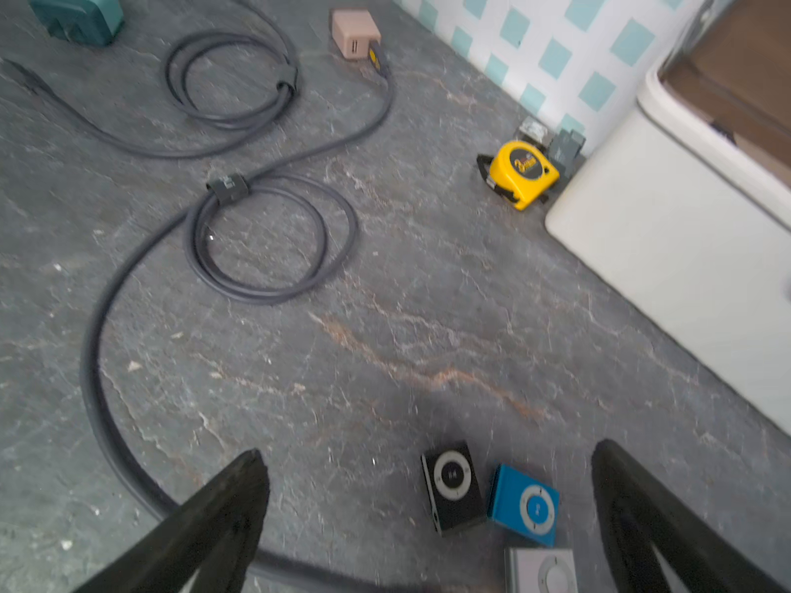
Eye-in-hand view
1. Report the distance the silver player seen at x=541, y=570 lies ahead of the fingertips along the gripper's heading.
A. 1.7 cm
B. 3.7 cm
B
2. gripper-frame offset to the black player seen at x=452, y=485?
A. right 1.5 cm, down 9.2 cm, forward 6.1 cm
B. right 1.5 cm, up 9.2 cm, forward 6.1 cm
A
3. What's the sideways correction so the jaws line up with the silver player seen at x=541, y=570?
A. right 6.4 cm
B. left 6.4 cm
A
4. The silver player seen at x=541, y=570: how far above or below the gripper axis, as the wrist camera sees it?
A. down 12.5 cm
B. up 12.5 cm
A
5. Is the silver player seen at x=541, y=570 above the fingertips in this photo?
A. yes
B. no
B
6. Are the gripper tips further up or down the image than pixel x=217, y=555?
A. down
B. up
B
